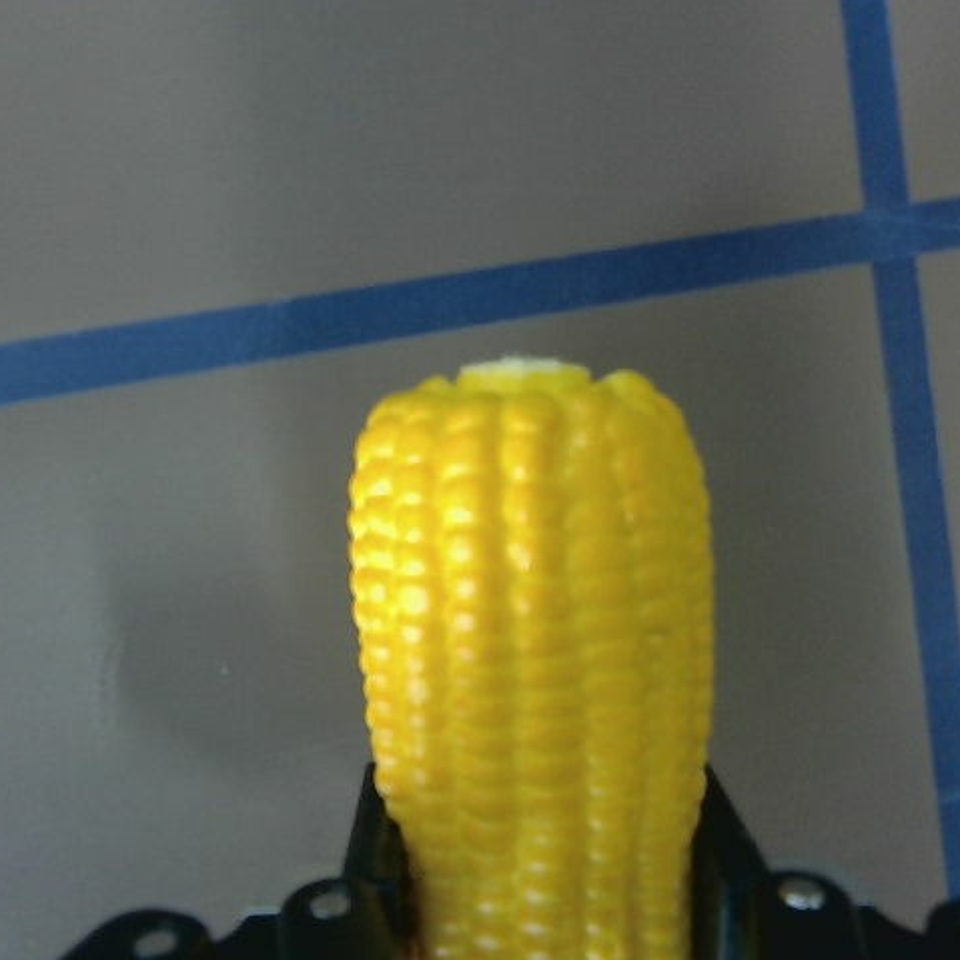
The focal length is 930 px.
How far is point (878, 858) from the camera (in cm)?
19.1
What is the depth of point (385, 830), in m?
0.131
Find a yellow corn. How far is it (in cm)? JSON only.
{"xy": [530, 528], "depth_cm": 11.8}
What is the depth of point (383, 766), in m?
0.133
